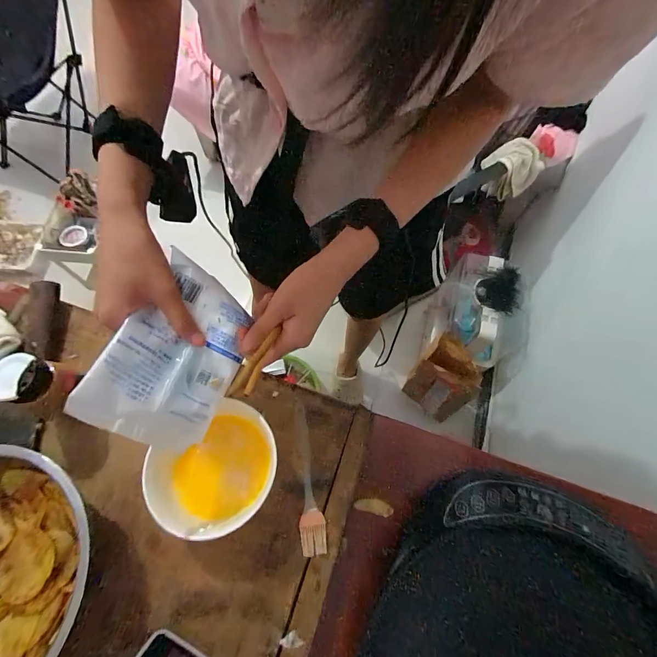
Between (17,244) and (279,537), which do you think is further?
(17,244)

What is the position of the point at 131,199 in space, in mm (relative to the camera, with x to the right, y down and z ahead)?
(-160, -105, 270)

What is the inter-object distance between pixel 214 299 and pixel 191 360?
59 mm

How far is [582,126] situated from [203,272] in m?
1.33

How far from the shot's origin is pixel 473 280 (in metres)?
1.03

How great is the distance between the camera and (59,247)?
1112 mm

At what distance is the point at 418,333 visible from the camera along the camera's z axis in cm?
125.0

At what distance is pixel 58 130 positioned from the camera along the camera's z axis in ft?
5.42

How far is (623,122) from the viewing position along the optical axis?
89.0cm

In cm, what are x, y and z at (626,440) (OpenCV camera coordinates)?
(51.0, 19.2, 56.9)

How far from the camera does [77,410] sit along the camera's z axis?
0.746ft

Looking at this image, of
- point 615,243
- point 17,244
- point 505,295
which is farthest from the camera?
point 17,244

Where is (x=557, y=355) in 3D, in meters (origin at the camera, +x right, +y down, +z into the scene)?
(0.567, 0.067, 0.823)

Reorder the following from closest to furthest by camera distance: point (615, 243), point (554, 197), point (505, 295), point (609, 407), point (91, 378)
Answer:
point (91, 378) < point (609, 407) < point (615, 243) < point (505, 295) < point (554, 197)

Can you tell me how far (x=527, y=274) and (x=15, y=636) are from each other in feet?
4.32

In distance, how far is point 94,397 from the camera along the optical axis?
23.7 cm

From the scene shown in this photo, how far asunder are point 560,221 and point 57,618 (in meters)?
1.34

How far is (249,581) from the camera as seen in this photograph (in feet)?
1.12

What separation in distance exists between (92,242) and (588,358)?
1505 mm

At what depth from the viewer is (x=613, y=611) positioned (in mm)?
299

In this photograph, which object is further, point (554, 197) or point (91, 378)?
point (554, 197)

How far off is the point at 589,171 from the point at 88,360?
129.8 centimetres

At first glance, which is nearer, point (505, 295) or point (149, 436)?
point (149, 436)
